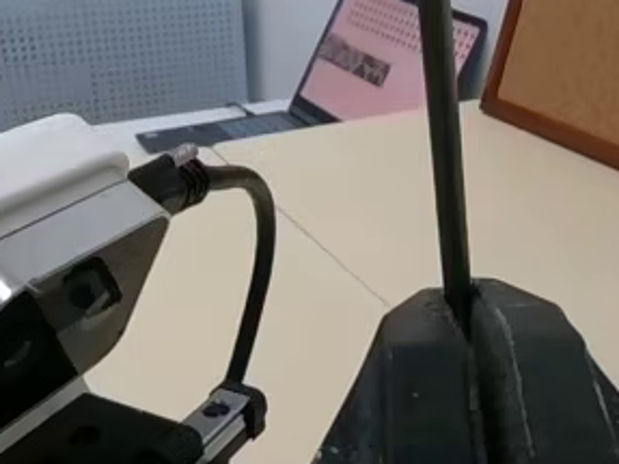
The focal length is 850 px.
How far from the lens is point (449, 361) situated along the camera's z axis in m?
0.075

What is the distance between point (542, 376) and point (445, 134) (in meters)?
0.037

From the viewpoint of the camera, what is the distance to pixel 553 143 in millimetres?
769

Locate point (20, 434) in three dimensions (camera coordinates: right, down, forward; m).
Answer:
(-0.055, 0.039, 0.166)

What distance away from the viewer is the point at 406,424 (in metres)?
0.068

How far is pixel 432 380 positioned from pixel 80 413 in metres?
0.119

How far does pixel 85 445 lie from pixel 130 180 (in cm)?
5.3

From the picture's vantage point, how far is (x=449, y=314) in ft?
0.294

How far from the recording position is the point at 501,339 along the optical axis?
0.261ft

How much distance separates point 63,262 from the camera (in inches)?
5.15

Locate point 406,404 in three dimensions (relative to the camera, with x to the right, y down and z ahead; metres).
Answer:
(0.008, 0.014, 0.070)

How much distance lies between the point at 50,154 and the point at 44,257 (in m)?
0.020

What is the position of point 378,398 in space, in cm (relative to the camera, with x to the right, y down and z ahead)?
(0.6, 1.4, 7.3)

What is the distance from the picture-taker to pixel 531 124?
0.798 m

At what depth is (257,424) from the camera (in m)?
0.189

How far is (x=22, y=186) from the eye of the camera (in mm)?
135
